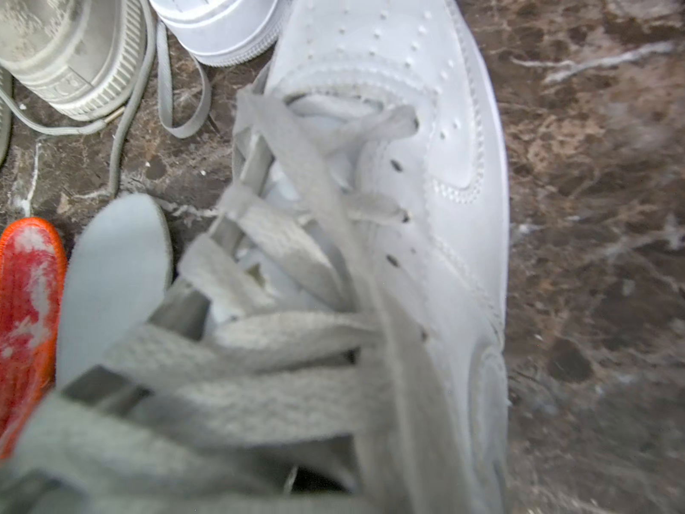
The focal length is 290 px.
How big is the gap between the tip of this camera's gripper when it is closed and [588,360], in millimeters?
110

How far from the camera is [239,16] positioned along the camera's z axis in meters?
0.14

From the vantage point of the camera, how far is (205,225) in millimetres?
174

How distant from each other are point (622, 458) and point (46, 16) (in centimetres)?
34.0

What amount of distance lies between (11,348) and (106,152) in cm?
14.2

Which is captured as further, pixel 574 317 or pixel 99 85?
pixel 99 85

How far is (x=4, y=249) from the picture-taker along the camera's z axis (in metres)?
0.20

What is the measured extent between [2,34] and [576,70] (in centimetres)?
29.2

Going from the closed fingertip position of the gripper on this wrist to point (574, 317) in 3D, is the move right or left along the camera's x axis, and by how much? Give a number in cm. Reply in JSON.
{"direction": "right", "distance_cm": 10.2}

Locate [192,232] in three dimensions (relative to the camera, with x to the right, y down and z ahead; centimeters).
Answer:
(-9.4, -1.4, 17.6)

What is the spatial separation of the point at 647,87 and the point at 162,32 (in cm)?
27.6

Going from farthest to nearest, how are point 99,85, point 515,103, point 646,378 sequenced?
point 99,85
point 515,103
point 646,378

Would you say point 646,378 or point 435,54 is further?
point 646,378

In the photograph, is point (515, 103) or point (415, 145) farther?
point (515, 103)

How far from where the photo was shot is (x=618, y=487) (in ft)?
0.38

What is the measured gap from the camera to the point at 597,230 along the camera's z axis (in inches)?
5.08

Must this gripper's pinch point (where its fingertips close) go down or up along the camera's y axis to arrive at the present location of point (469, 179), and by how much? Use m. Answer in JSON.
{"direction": "up", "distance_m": 0.075}

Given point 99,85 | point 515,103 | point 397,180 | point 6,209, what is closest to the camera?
point 397,180

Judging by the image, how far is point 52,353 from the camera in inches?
6.76

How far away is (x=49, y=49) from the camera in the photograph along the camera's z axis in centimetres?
16.0

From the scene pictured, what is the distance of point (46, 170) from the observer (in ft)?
0.70

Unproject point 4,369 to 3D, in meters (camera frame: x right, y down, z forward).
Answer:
(-0.229, 0.070, 0.182)

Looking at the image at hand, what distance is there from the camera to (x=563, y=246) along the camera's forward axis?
0.430ft

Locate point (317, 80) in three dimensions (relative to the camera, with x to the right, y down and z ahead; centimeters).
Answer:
(-0.7, -4.5, 8.0)

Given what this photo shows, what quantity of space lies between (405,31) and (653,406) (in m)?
0.16

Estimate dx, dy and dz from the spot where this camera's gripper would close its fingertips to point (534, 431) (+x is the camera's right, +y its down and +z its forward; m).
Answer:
(0.085, 0.016, 0.030)

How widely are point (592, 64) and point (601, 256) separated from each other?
0.08 meters
